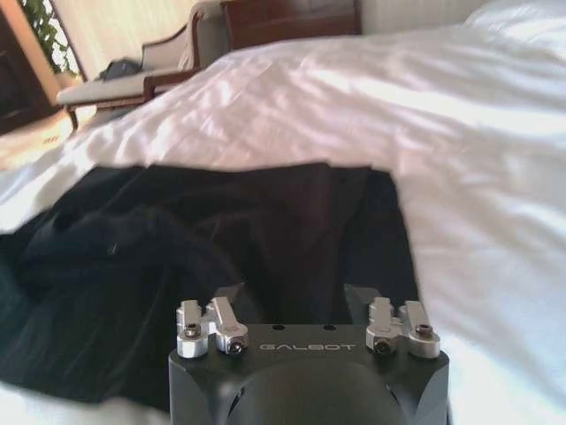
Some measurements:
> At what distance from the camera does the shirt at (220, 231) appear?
346 mm
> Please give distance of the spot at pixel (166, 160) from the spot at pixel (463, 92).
535 mm
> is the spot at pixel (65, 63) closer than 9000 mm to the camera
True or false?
true
